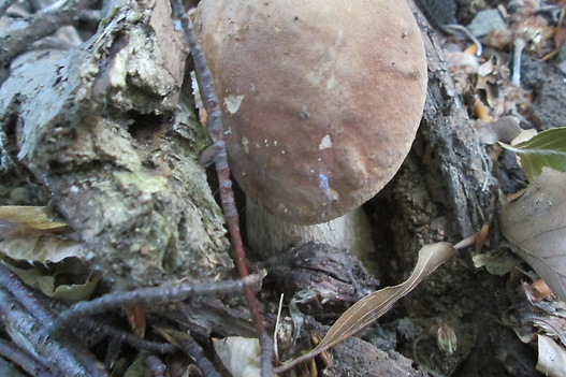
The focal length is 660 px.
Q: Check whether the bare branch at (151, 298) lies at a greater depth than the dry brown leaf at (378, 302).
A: No
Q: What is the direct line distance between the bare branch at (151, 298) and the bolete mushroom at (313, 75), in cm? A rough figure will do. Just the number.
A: 8
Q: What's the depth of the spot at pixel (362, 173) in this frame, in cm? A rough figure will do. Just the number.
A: 21
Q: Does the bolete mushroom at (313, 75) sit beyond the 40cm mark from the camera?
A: No
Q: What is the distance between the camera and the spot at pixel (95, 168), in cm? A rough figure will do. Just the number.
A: 19
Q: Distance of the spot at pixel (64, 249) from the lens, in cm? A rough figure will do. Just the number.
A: 21
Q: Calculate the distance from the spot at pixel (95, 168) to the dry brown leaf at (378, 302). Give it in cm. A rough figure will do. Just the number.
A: 10
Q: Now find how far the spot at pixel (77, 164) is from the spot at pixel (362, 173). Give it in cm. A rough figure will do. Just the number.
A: 8
